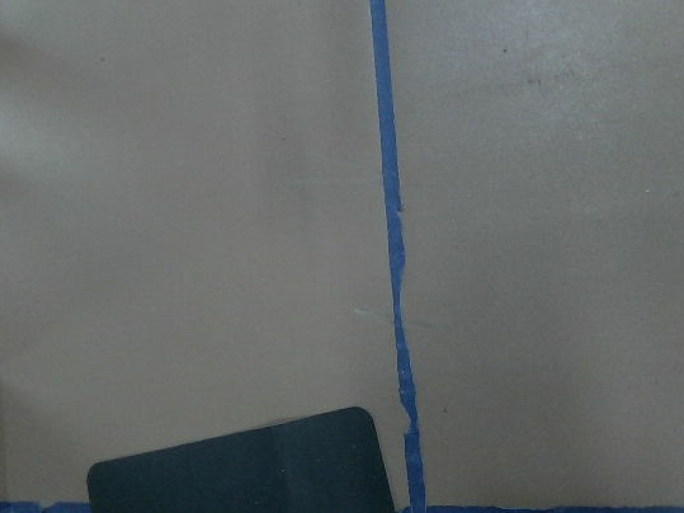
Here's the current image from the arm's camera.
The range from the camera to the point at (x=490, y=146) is 34.8 centimetres.
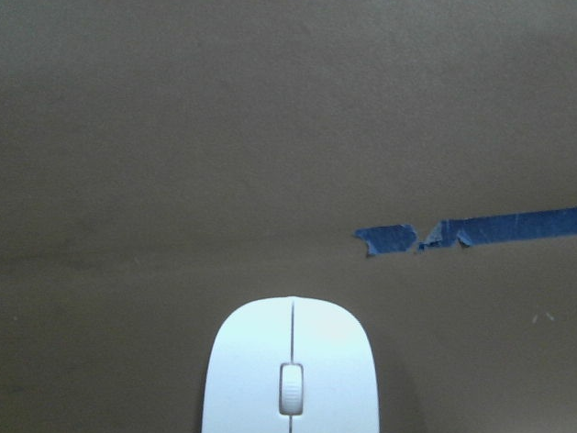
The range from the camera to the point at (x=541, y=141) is 15.6 centimetres.
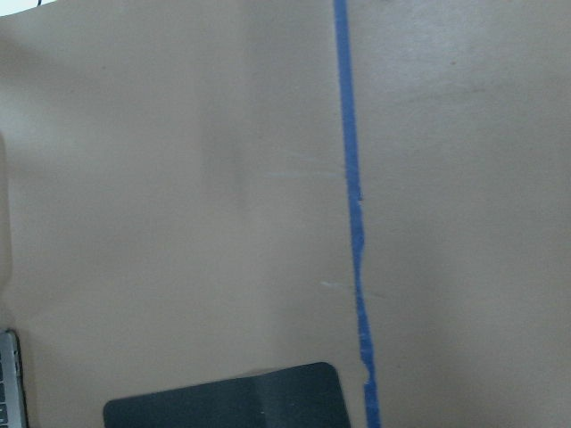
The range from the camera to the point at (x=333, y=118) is 31.4 centimetres.
